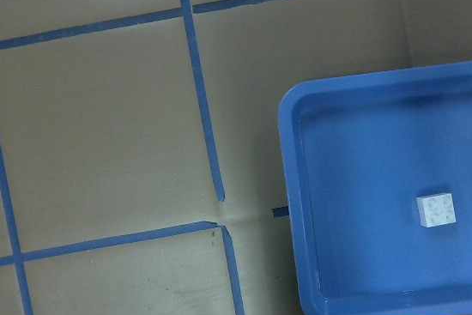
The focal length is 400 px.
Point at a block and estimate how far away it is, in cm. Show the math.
Location: (435, 208)
Edge pixels: (418, 213), (453, 206)
Span in pixels = √((453 − 418)² + (213 − 206)²) = 36 px
True span ≈ 3.7 cm
Distance = focal length × true span / span in pixels = 400 × 3.7 / 36 = 41.1 cm
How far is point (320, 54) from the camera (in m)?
0.445
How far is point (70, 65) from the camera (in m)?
0.446
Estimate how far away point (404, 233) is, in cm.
45.1
